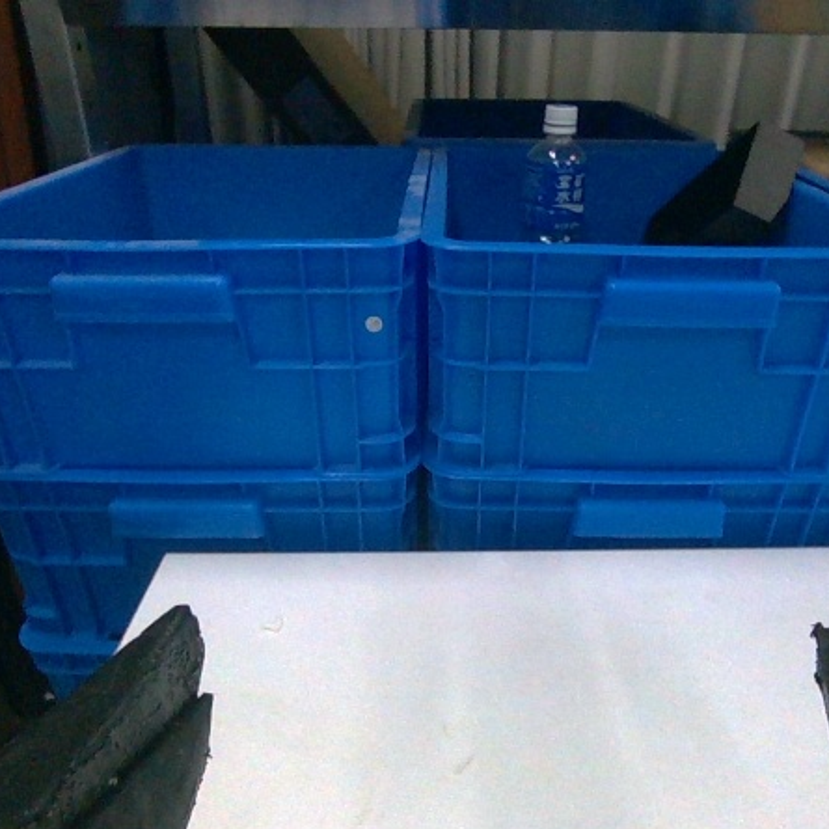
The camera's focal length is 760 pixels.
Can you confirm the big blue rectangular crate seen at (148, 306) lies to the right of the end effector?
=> no
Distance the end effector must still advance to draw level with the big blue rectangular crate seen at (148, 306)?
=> 13.7 in
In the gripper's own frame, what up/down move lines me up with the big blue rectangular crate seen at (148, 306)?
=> down 2.8 in
